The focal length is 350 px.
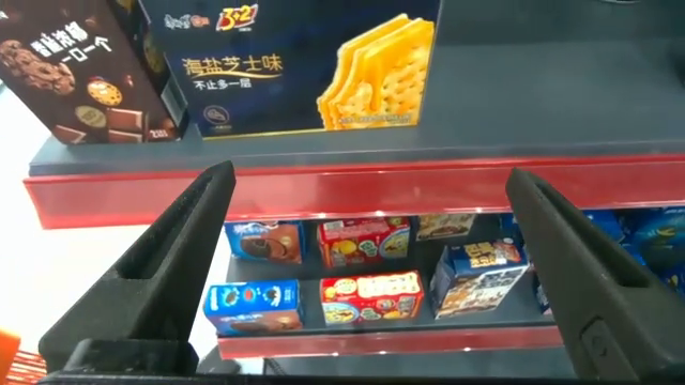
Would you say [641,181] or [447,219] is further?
[447,219]

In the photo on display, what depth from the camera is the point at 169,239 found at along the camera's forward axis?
0.091 m

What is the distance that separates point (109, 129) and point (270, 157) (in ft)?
0.351

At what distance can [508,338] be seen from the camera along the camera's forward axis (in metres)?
0.534

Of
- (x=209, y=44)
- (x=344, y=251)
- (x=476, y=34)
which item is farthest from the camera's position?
(x=344, y=251)

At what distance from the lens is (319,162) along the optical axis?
22.1cm

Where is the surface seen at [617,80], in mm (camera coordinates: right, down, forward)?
(213, -92, 274)

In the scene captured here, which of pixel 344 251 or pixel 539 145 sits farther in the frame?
pixel 344 251

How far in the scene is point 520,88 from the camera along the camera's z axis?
0.869 ft

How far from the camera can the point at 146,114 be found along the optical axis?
0.709 feet

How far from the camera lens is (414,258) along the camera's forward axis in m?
0.585

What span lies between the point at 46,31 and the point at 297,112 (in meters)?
0.129

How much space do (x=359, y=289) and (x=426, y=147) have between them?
311mm

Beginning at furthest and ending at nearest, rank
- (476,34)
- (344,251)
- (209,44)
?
(344,251) → (476,34) → (209,44)

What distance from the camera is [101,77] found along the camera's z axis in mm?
194

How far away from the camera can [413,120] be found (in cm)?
23.1

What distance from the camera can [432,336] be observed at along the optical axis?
0.534 m

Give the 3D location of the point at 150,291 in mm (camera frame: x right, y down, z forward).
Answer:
(-42, 20, 76)

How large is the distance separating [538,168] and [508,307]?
38.4 centimetres

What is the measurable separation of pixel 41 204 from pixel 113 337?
0.229 meters

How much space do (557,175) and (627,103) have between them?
3.66 inches

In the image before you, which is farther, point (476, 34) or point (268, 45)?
point (476, 34)

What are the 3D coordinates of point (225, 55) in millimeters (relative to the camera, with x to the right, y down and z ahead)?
(-62, -75, 184)
